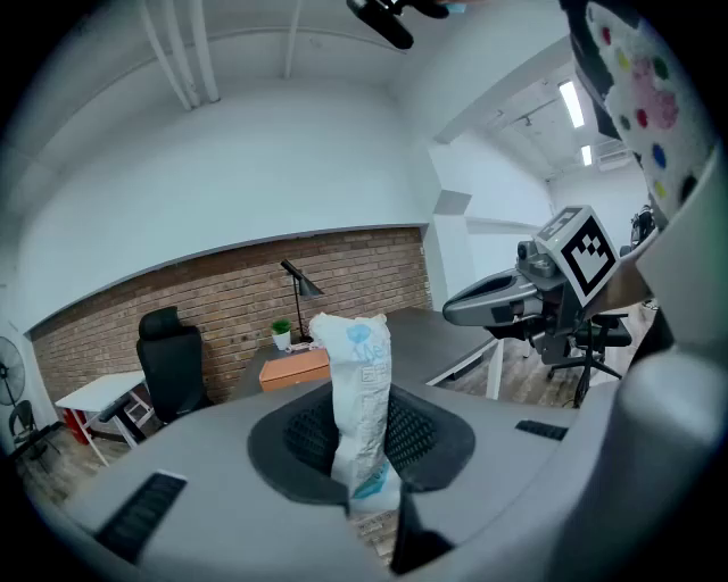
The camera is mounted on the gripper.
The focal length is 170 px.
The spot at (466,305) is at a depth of 0.17m.
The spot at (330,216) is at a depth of 1.07m.
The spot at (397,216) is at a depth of 1.26m.
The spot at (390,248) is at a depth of 1.39m.
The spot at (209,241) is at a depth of 0.81m.
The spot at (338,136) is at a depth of 1.07m.
